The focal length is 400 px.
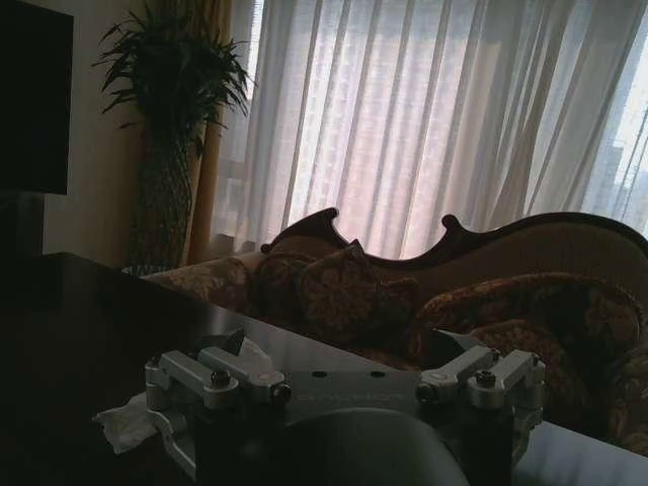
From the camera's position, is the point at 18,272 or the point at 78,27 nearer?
the point at 18,272

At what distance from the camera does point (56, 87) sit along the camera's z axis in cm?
202.6

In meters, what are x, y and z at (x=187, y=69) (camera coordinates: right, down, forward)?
(-0.640, -0.848, 1.888)

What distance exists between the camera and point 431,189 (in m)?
2.29

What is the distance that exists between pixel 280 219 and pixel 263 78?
3.090 ft

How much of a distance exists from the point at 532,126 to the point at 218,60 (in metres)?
1.64

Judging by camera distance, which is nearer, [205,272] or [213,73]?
[205,272]

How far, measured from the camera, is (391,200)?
2391 mm

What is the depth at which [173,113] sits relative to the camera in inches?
78.32

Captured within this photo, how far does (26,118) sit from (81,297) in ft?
6.21

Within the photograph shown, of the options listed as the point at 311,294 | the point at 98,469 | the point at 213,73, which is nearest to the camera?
the point at 98,469

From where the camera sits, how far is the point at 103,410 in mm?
399

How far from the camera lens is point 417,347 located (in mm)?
1483

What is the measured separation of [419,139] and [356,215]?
58.1 centimetres

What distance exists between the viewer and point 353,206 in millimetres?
2483

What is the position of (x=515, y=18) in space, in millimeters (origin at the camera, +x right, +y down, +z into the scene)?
(1009, -1180, 2038)

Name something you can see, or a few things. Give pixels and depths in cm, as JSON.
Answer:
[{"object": "white crumpled scrap", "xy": [128, 424], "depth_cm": 36.0}]

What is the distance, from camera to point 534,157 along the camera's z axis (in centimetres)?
208.0
